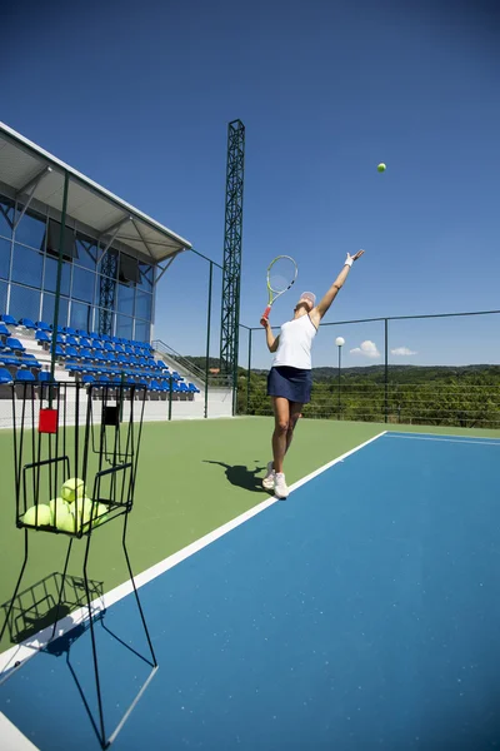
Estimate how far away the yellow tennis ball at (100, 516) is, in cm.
126.2
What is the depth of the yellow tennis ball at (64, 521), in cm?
118.6
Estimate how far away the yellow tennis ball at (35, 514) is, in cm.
120.0
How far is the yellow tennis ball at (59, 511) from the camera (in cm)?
120.8
